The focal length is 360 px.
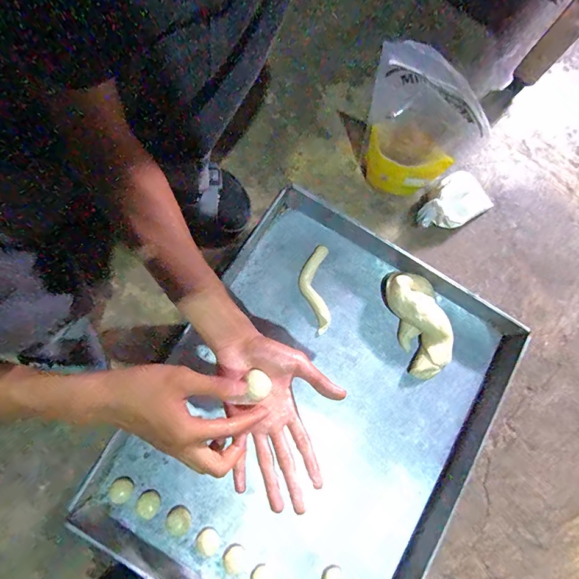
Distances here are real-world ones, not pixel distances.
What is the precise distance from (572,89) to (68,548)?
107.4 centimetres

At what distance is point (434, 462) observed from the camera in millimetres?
500

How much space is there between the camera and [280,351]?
1.311ft

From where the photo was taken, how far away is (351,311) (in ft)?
1.829

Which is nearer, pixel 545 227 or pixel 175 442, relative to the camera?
pixel 175 442

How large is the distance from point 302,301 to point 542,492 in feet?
1.375

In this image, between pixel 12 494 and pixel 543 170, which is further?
pixel 543 170

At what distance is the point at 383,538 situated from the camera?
0.485m

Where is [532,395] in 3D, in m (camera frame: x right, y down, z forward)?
(0.348, 0.152, 0.520)

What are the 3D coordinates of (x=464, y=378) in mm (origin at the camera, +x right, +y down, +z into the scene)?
(255, 130, 529)

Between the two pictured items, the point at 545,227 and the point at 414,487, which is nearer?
the point at 414,487

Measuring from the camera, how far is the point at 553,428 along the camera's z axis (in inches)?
20.19

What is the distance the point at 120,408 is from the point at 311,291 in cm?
31.5

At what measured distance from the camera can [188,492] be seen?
19.31 inches

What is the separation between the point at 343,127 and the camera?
0.617 meters

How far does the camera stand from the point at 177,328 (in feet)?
1.790

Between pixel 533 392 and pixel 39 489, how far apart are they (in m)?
0.690

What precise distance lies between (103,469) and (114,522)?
0.215 feet

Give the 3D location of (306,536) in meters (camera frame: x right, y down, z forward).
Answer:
(0.024, 0.336, 0.495)

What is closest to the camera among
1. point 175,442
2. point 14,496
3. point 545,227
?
point 175,442

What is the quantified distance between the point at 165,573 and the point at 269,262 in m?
0.431

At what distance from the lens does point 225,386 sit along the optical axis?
13.78 inches

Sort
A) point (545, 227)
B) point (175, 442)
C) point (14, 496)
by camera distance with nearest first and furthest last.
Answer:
point (175, 442) → point (14, 496) → point (545, 227)
